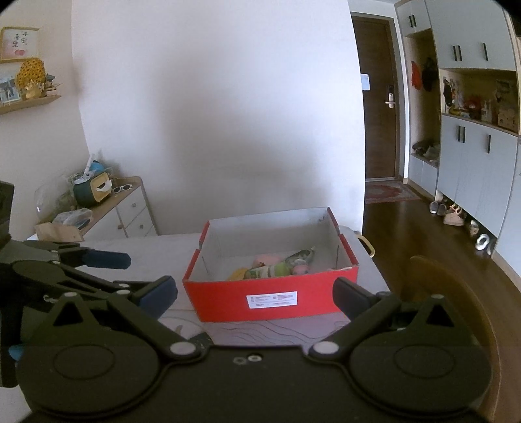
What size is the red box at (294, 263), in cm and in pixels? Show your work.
Real size ~ 27.8 cm
Endpoints: (184, 275), (355, 257)
Size in pixels = sqrt((355 - 184)**2 + (275 - 257)**2) = 172 px
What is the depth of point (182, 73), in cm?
101.2
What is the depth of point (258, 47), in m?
0.942
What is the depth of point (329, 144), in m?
1.165
